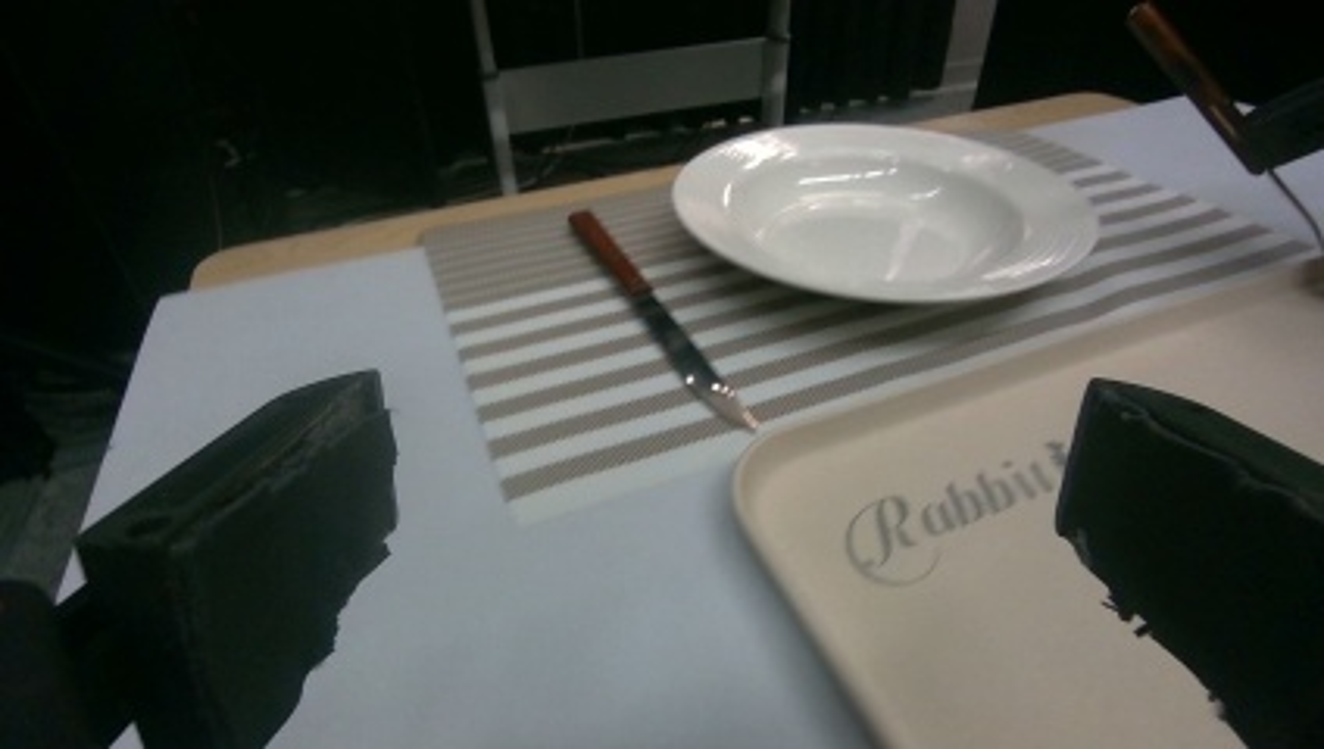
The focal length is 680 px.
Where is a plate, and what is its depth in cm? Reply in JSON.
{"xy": [866, 210], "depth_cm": 40.4}
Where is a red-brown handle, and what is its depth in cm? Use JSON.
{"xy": [591, 229], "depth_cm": 39.0}
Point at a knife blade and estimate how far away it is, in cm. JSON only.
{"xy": [701, 379], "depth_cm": 29.2}
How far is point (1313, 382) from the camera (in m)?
0.28
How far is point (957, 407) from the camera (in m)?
0.27
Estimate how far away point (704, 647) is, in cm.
19.8
